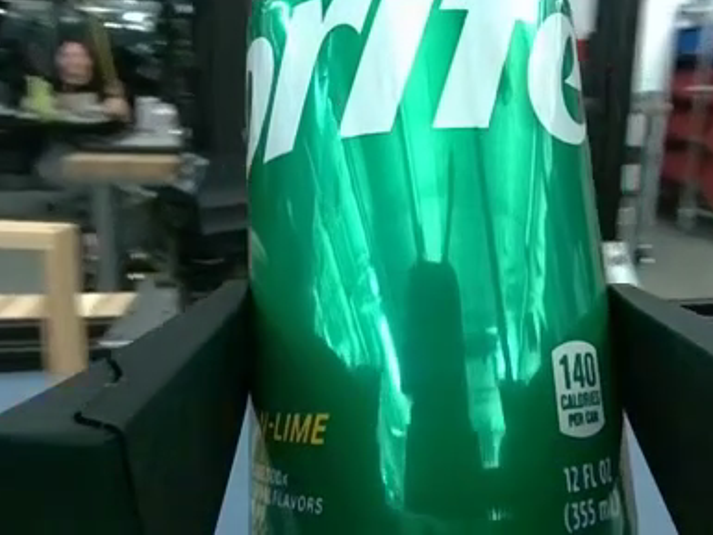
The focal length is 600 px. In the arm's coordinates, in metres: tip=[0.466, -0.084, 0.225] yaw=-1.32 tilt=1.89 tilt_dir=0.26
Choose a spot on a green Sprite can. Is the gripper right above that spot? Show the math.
Green Sprite can: at (437, 408)
Going straight down, the gripper lands at: (431, 311)
Gap right in the picture ≈ -0.001 m
Gap up in the picture ≈ -0.024 m
Picture right, in the arm's axes = (cos(yaw), sin(yaw)) = (cos(-1.32), sin(-1.32)) = (0.248, -0.969)
Picture up, in the arm's axes = (-sin(yaw), cos(yaw)) = (0.969, 0.248)
Move = gap right × picture right + gap up × picture up = -0.001 × (0.248, -0.969) + (-0.024) × (0.969, 0.248) = (-0.024, -0.005) m
Goal = tip + move = (0.466, -0.084) + (-0.024, -0.005) = (0.442, -0.089) m
Length of the move = √((-0.024)² + (-0.005)²) = 0.025 m
Lined up (within 0.02 m)? 0.025 ≥ 0.02, so no
